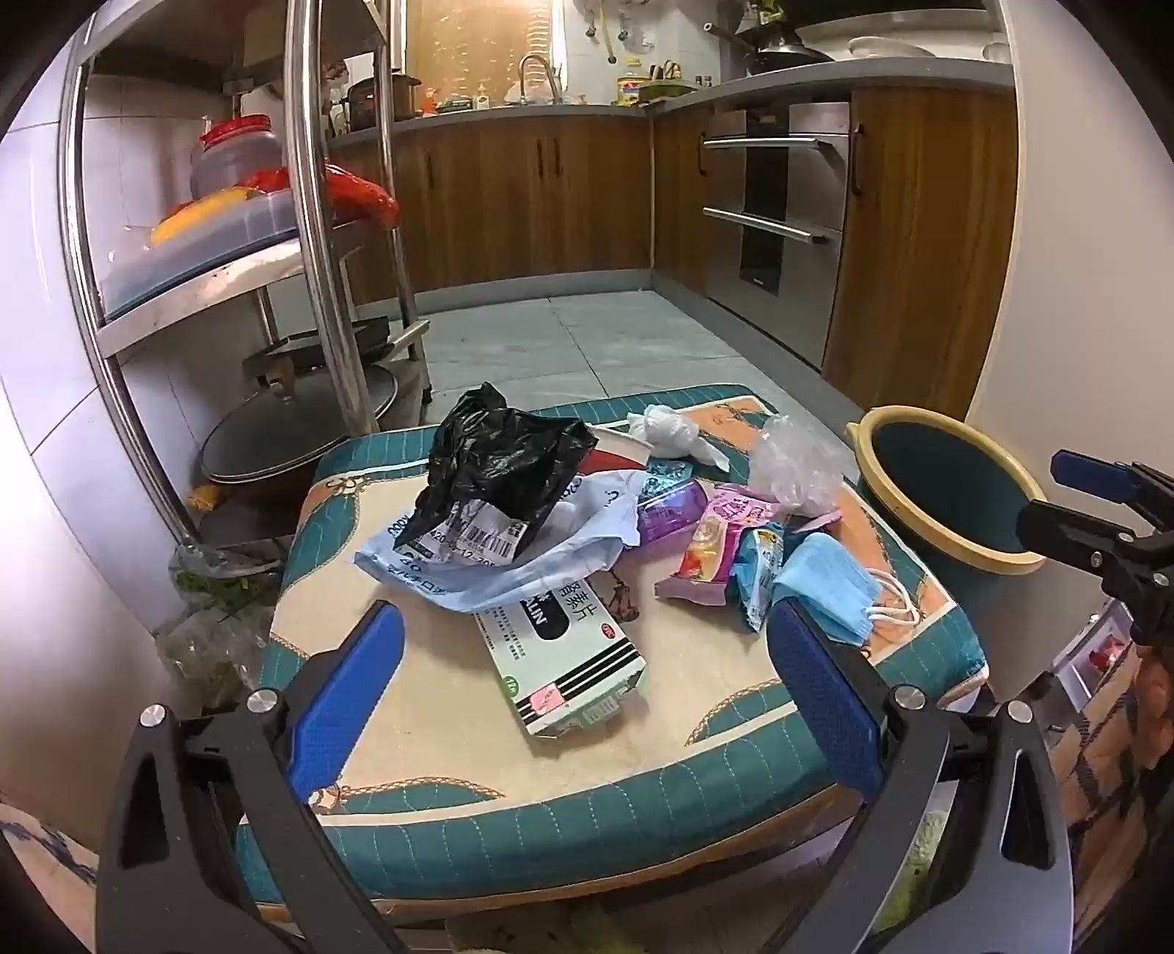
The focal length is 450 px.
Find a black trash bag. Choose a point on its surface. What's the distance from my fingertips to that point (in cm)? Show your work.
Where the fingertips would meet: at (580, 599), depth ≈ 13.1 cm
Black trash bag: at (499, 455), depth ≈ 25.7 cm
Forward = object depth - fingertip depth = 25.7 - 13.1 = 12.6 cm
Right of the fingertips ≈ -4.7 cm
Down from the fingertips ≈ -5.0 cm
Straight-line distance = √(forward² + right² + down²) = √(12.6² + (-4.7)² + (-5.0)²) = 14.3 cm
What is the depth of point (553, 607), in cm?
25.4
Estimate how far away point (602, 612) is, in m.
0.243
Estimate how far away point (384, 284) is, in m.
1.498
